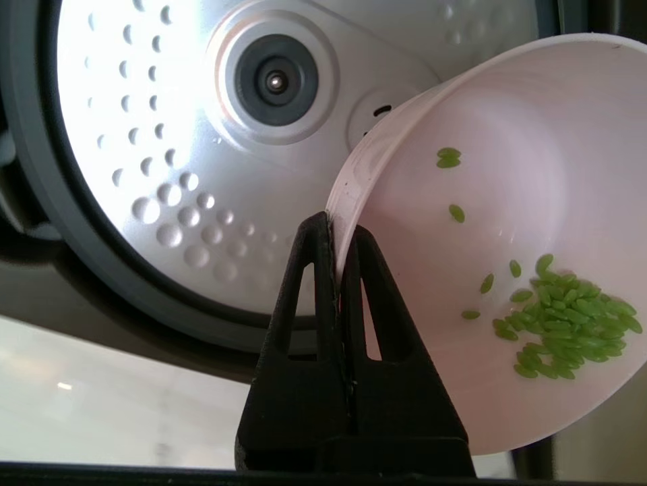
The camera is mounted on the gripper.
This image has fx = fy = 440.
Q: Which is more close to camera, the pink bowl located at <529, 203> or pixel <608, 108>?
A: Pixel <608, 108>
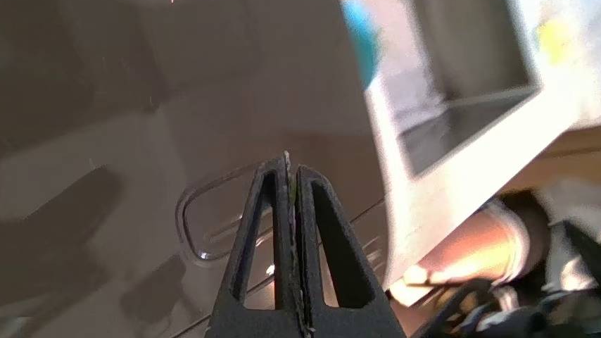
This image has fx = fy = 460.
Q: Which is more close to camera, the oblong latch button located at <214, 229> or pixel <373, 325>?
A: Pixel <373, 325>
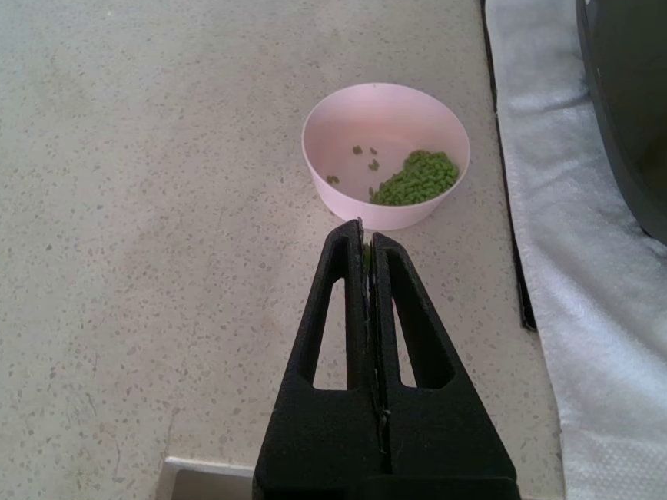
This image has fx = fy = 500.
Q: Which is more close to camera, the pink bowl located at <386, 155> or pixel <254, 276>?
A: Pixel <254, 276>
